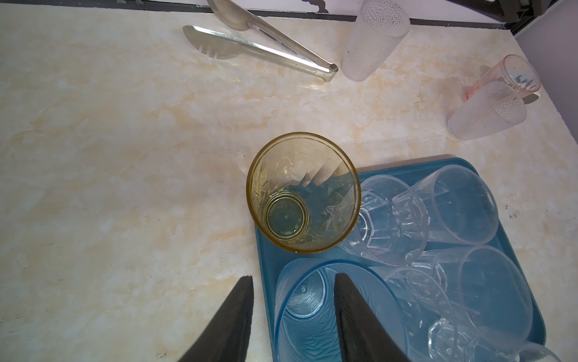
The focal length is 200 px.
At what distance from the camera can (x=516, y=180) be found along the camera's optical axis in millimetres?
367

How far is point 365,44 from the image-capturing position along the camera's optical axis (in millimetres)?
300

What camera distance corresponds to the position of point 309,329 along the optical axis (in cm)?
23.8

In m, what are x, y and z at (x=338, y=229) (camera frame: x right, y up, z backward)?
(0.035, -0.038, -0.147)

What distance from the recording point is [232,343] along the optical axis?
0.068 m

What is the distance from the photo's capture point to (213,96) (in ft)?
1.009

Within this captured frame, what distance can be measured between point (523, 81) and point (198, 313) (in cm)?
63.0

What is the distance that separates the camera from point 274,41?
13.88 inches

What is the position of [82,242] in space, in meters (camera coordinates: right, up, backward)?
(-0.233, -0.073, -0.226)

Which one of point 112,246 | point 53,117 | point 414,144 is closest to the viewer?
point 112,246

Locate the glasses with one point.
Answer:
(453, 204)

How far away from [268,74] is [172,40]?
160 mm

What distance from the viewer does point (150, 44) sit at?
314 mm

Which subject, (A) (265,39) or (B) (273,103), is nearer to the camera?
(B) (273,103)

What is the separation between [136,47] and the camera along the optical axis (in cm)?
30.8

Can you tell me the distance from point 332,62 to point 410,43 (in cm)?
19.2

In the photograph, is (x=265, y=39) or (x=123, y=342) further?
(x=265, y=39)

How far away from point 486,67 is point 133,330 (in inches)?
29.34

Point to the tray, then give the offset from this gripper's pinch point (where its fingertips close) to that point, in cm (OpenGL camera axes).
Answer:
[265,260], offset (-3.1, -5.0, -15.5)
